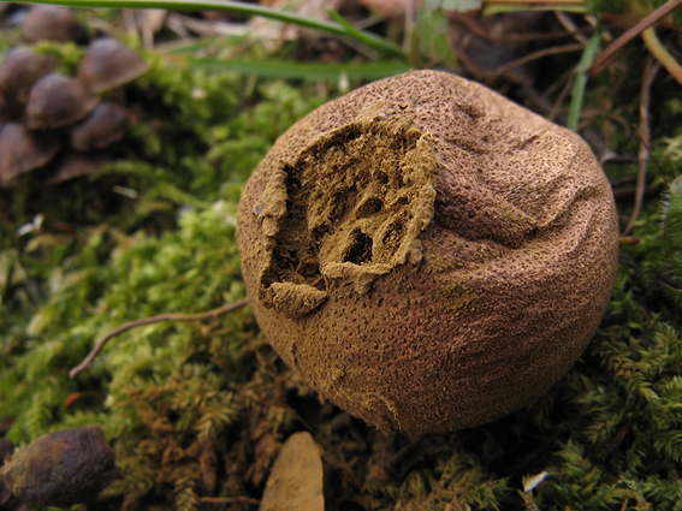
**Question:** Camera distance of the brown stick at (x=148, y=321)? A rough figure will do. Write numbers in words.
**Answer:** four inches

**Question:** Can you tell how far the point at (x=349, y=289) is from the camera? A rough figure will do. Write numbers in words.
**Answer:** three inches

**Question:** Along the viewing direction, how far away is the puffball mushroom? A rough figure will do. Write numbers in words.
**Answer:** three inches

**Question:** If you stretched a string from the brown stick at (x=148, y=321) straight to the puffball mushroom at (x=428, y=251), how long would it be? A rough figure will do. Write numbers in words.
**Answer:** two inches

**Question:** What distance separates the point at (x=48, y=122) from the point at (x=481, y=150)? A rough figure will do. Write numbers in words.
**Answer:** four inches

